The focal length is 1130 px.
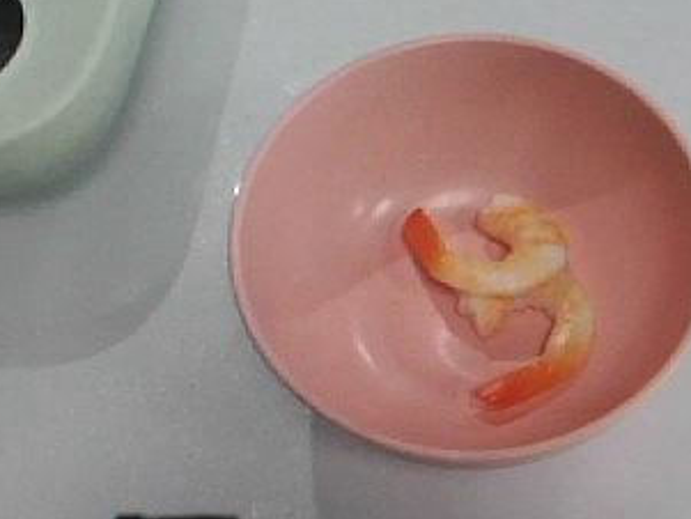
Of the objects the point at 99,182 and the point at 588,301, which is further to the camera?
the point at 99,182

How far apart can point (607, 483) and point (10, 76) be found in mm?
214

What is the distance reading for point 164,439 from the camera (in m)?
0.354

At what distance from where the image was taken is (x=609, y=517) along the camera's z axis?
1.070 feet

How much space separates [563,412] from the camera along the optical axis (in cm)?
32.4

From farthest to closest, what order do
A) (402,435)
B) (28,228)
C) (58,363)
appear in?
(28,228)
(58,363)
(402,435)

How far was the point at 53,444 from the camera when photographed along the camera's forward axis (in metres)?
0.358

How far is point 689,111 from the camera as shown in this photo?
390 millimetres

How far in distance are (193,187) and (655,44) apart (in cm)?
17.3

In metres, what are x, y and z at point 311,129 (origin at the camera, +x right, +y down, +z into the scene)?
(-0.010, -0.038, 0.338)

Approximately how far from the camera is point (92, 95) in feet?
1.158

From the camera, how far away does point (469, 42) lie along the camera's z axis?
1.117 feet

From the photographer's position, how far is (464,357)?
345mm

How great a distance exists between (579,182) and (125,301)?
15.2 centimetres

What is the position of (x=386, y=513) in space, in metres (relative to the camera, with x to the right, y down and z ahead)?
(0.012, 0.075, 0.335)

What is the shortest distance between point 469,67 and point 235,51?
0.363ft

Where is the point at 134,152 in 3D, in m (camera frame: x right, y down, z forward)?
(-0.073, -0.037, 0.406)

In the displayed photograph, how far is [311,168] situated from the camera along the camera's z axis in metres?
0.342

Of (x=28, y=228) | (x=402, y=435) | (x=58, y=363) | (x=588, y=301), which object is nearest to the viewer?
(x=402, y=435)

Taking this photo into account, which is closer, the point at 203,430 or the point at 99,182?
the point at 203,430

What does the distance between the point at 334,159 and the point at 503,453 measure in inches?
4.38

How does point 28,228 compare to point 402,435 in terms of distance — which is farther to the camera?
point 28,228

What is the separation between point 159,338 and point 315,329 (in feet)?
0.195
